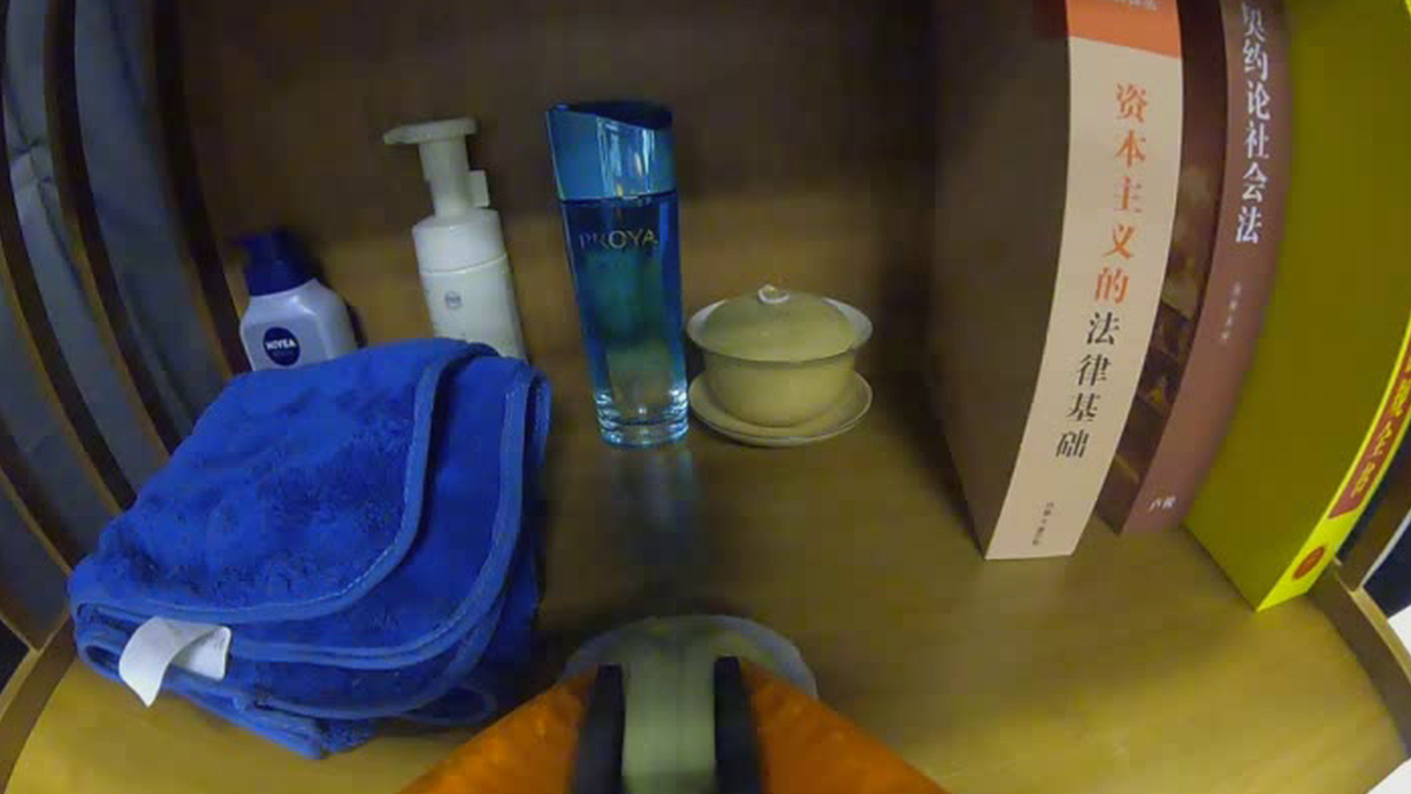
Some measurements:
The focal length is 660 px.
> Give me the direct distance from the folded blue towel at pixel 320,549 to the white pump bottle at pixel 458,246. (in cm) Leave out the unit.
18
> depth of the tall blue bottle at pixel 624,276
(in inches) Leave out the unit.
10
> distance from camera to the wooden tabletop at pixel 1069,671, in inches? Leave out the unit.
7
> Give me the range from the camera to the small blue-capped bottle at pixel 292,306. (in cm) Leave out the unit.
30
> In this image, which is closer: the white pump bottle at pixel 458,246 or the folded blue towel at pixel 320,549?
folded blue towel
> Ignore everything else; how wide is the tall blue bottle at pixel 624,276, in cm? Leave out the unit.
4
